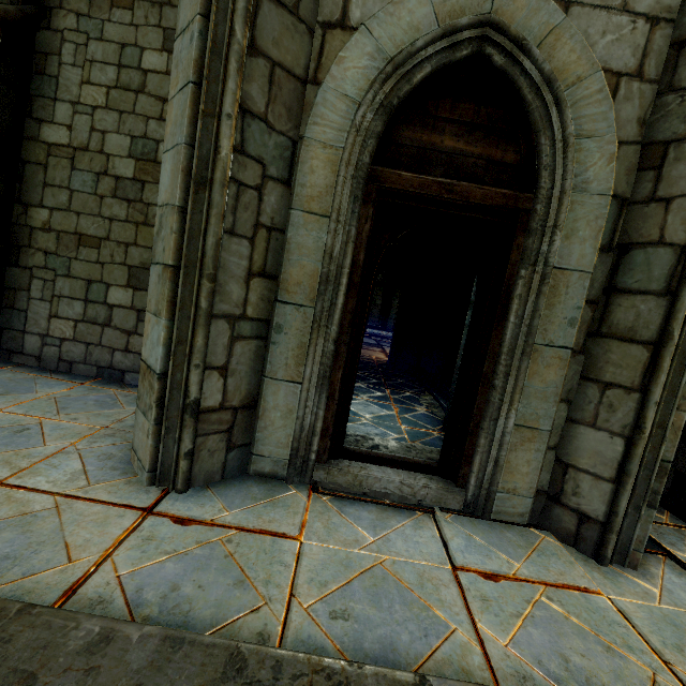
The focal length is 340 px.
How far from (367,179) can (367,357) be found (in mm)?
8599

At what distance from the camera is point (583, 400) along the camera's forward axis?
9.64 ft

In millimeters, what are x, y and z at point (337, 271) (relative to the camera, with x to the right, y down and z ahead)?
(-50, -604, 2904)

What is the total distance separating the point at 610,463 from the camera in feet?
9.16

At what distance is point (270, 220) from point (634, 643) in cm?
373

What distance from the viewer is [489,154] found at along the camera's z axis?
287 centimetres

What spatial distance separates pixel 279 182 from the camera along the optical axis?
2.74 m

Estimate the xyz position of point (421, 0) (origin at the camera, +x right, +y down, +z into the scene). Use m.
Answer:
(0.60, -2.61, 2.61)

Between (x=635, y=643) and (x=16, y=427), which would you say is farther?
(x=16, y=427)

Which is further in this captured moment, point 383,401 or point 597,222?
point 383,401

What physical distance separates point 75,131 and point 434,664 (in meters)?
6.89

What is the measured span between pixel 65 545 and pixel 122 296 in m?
3.70

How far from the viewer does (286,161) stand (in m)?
2.74

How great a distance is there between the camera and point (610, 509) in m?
2.77

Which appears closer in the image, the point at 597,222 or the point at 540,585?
the point at 540,585

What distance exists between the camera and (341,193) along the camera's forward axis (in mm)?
2746

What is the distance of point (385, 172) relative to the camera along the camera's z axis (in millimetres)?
2824

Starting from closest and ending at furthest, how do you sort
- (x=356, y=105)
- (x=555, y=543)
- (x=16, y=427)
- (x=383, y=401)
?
(x=356, y=105) → (x=555, y=543) → (x=16, y=427) → (x=383, y=401)

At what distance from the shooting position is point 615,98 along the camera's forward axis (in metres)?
2.70

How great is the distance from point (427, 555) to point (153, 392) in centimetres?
238

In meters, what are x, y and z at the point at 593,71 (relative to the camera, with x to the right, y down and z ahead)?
(1.93, -2.10, 2.65)

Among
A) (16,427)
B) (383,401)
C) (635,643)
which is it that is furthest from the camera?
(383,401)

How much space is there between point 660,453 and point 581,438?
52 centimetres
